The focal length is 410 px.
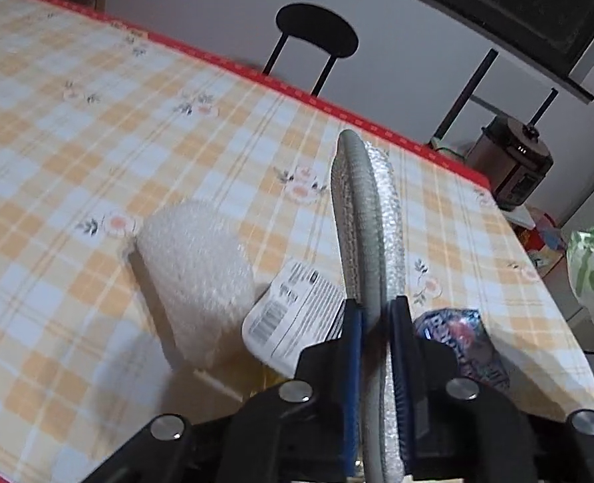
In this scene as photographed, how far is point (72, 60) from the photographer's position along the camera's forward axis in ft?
1.557

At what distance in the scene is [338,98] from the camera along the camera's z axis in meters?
1.458

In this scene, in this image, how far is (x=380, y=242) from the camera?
0.365 feet

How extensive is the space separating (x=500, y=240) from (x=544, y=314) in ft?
0.466

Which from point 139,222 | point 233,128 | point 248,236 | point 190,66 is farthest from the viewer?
point 190,66

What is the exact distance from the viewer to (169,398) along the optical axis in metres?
0.258

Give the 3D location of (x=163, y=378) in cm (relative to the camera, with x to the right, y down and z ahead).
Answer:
(-9.6, 9.5, 26.6)

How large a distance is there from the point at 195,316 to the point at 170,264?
0.043 m

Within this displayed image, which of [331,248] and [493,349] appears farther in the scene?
[331,248]

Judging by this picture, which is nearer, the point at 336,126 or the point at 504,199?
the point at 336,126

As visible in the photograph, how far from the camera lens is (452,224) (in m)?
0.531

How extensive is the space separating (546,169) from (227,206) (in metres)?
1.206

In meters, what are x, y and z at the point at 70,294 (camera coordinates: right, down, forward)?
(-0.175, 0.043, 0.279)

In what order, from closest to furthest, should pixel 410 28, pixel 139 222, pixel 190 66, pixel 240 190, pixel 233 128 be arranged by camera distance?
pixel 139 222 → pixel 240 190 → pixel 233 128 → pixel 190 66 → pixel 410 28

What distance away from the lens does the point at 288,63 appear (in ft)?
4.498

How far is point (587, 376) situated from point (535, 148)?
3.420 feet

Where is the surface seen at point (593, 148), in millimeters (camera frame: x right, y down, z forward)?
(1350, -420, 1494)

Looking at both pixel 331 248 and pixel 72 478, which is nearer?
pixel 72 478

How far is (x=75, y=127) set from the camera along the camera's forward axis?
1.301 ft

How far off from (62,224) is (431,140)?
148.5 cm

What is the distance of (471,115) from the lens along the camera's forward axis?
1.462 meters

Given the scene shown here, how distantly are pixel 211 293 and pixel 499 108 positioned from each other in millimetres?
1550

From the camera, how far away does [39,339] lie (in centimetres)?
24.5
